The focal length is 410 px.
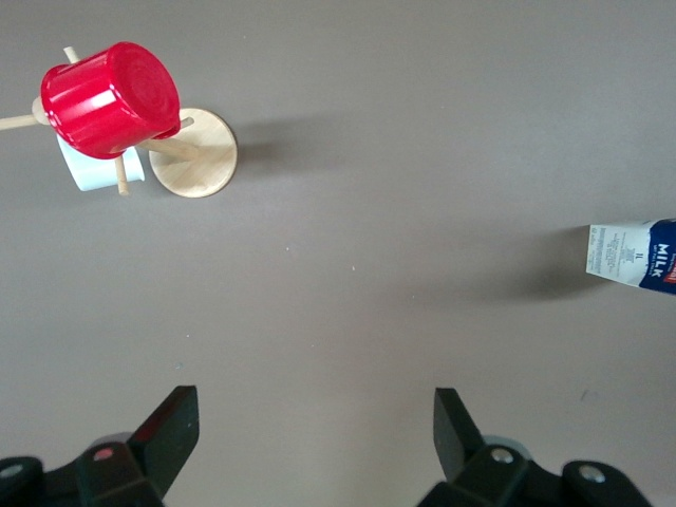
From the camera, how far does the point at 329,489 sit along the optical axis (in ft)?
2.164

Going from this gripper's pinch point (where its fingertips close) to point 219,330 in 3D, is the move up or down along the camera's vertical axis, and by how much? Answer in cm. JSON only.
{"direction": "down", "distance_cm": 4.8}

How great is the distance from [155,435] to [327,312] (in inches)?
19.80

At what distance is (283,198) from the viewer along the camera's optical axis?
23.44 inches

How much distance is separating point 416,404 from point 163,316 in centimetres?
41.4

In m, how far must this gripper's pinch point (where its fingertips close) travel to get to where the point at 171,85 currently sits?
0.289

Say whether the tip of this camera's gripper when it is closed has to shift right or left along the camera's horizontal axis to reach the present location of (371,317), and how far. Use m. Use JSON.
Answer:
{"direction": "right", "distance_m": 0.055}

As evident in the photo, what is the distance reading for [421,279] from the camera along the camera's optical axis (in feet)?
1.989

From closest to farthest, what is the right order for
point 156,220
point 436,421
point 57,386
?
1. point 436,421
2. point 156,220
3. point 57,386

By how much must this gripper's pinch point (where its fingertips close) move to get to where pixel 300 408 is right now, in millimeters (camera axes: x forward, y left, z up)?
(476, 54, -173)

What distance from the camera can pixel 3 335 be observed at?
636 millimetres

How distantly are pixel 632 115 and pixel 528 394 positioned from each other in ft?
1.410

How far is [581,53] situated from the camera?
0.556 metres

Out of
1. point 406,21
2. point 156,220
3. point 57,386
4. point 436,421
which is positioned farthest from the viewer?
point 57,386

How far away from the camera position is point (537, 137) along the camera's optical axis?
1.881 ft

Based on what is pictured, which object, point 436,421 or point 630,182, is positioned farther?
point 630,182

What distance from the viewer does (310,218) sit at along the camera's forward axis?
1.963 ft

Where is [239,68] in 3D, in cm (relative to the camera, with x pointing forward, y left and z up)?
(57.1, 14.3, 26.6)

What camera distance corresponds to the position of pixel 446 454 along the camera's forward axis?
0.431 feet

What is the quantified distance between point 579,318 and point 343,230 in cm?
37.6

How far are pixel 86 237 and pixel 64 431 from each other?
0.322 metres

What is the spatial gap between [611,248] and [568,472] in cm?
54.6

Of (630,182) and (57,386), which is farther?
(57,386)

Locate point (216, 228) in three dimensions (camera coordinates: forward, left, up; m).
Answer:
(0.604, 0.185, 0.043)

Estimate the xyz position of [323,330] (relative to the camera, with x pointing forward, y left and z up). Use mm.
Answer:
(621, 27, -109)

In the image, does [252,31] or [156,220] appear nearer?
[252,31]

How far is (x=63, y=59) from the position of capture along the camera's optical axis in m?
0.576
